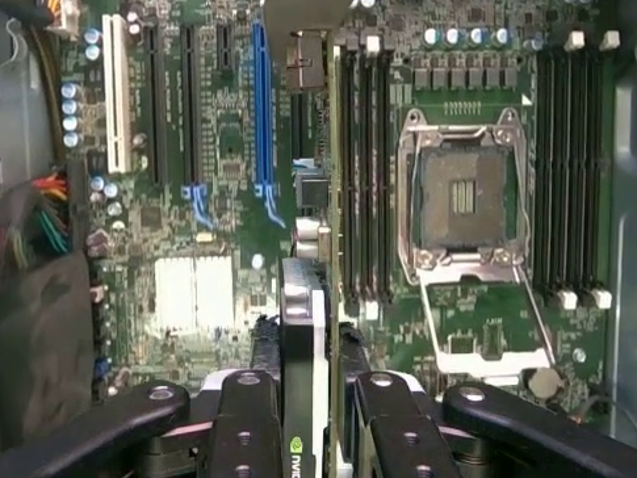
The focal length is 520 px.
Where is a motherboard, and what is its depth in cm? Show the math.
Position in the image: (462, 125)
Endpoints: (86, 160), (608, 160)
Span in the image = 608 - 86 = 522 px
True span ≈ 30.5 cm
Distance = focal length * true span / span in the image = 520 * 30.5 / 522 = 30.4 cm
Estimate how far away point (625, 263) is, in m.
0.298
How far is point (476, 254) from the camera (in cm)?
30.1
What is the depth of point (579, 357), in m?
0.312
